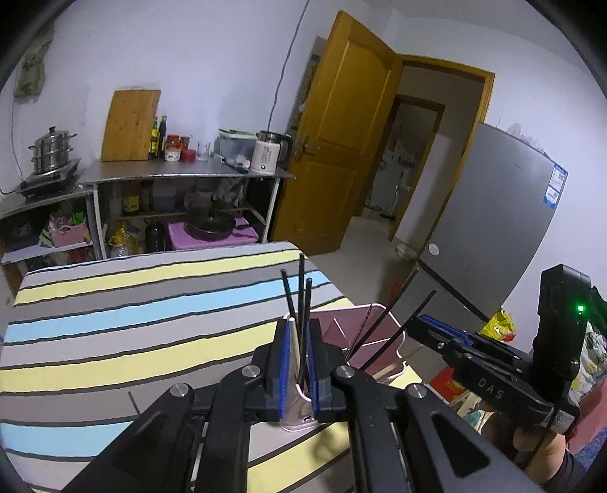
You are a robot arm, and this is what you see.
Q: Depth estimate for the striped tablecloth at [114, 326], please. Give it in inches.
A: around 11.2 inches
Q: Please tell me the depth of the surface at [208, 321] as seen from the camera. Give it in inches.
A: around 14.5 inches
Q: What is the distance between the camera and the surface at [183, 316]? Give it in inches.
A: around 14.1 inches
